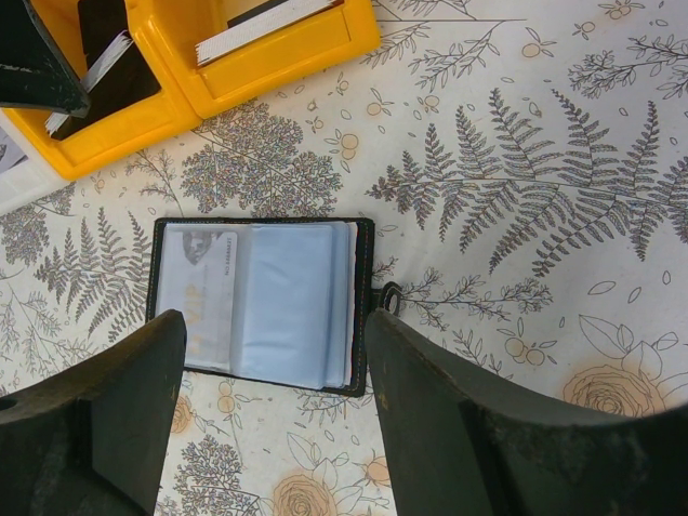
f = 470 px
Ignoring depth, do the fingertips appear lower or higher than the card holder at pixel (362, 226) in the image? lower
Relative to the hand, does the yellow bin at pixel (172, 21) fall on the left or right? left
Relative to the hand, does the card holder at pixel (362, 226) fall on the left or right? right
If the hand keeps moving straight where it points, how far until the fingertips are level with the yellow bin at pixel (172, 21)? 8 in
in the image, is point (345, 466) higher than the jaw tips no
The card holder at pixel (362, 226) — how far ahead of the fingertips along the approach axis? 4 in
